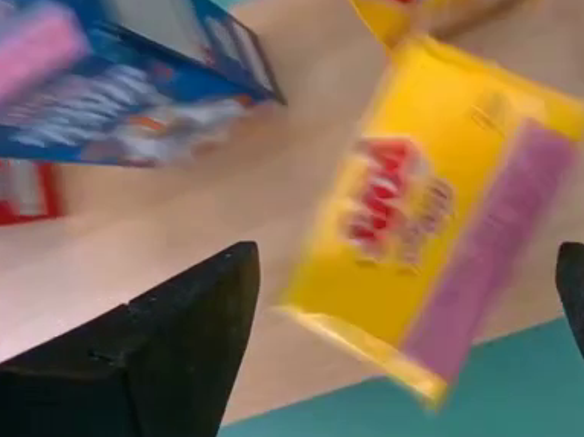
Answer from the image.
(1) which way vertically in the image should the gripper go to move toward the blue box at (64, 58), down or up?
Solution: up
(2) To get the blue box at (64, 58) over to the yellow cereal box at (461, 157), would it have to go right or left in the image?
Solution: right
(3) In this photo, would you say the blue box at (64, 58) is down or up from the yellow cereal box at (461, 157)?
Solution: up
